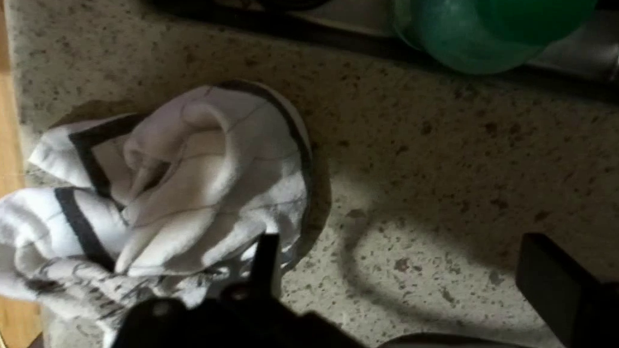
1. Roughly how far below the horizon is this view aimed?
~67 deg
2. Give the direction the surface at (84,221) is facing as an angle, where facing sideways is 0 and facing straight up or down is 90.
~62 deg
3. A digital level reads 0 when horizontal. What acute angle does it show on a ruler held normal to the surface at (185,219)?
~66 deg
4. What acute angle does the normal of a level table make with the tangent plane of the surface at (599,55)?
~86 deg
